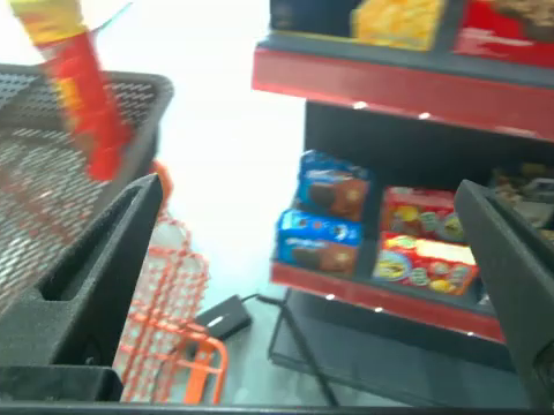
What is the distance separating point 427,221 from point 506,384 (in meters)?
0.558

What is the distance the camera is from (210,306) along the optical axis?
1.095 m

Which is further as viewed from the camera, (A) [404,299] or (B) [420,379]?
(B) [420,379]

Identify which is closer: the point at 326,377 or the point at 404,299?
the point at 404,299

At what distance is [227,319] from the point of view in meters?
1.040

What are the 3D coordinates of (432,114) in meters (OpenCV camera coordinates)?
(0.143, -0.085, 0.347)

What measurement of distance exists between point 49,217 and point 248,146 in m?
1.112

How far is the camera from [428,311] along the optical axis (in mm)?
636

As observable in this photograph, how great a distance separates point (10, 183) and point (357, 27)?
1.336 ft

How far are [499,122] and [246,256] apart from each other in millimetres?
931

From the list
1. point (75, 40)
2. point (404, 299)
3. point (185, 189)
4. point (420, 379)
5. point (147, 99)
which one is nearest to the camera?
point (75, 40)

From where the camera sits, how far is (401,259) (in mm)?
600

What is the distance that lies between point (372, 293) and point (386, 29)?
0.440 meters

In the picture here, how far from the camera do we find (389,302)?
64.9cm

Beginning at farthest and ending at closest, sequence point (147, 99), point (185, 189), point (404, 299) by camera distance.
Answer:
point (185, 189)
point (404, 299)
point (147, 99)

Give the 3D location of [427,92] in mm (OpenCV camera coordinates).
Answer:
(135, -103, 339)

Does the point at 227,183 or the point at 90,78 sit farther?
the point at 227,183

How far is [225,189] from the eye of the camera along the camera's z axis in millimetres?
1357

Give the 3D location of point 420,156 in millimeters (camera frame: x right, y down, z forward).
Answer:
(254, -90, 666)

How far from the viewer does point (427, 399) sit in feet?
2.872

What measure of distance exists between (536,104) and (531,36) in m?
0.056

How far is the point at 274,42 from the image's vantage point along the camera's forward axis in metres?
0.359

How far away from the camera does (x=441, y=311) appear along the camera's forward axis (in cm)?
62.9
